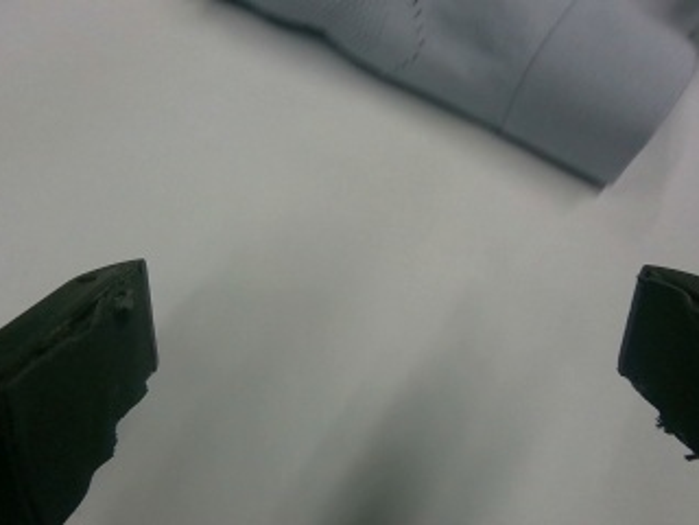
Where in the image do you see the garment, and how far from the camera (in inches)?
538,75, 8 inches
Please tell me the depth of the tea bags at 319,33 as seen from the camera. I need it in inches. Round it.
Not in frame.
